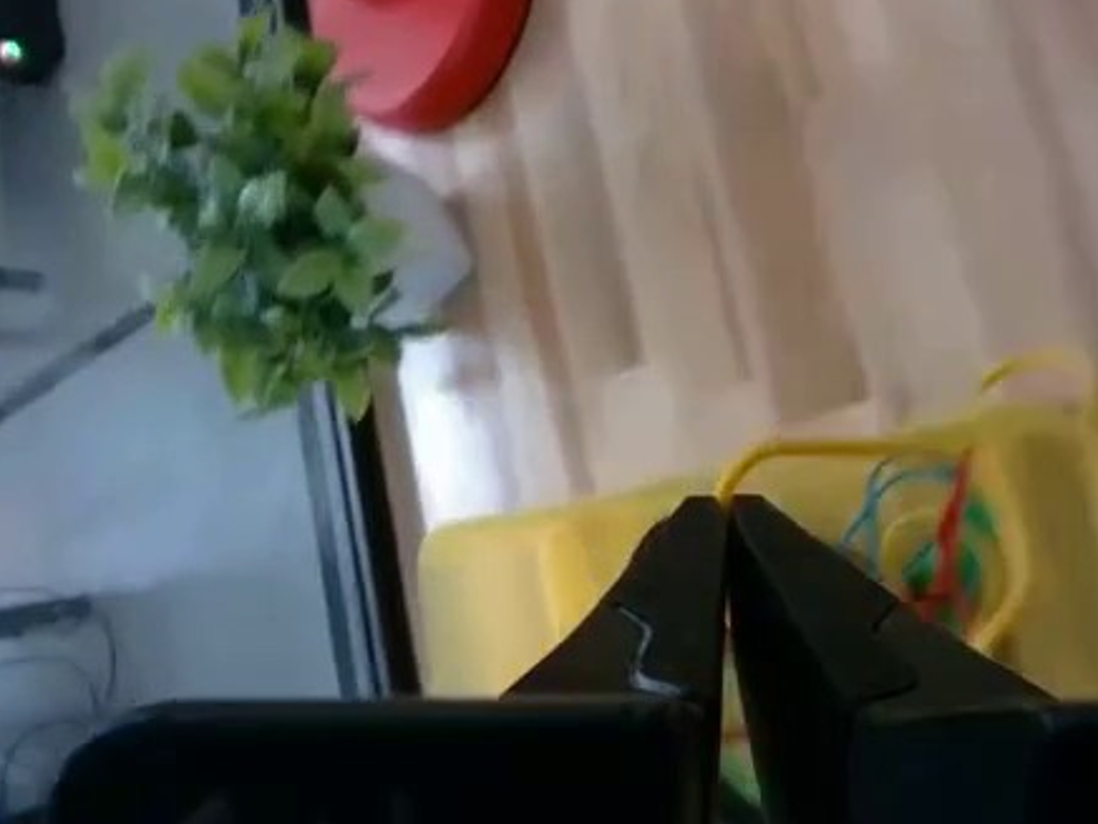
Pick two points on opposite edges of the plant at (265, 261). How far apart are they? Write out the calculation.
True size ≈ 13.4 cm
Edges: (186, 62), (313, 380)
Apparent size = √((313 - 186)² + (380 - 62)²) = 342 px
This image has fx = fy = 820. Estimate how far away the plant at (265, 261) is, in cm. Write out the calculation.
Distance from the camera = focal length × true size / apparent size = 820 × 13.4 / 342 = 32.1 cm
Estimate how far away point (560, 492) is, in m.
0.380
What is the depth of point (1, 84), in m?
3.249
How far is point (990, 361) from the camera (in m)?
0.274
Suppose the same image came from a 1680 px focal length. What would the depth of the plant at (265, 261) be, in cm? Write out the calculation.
Distance from the camera = focal length × true size / apparent size = 1680 × 13.4 / 342 = 65.8 cm
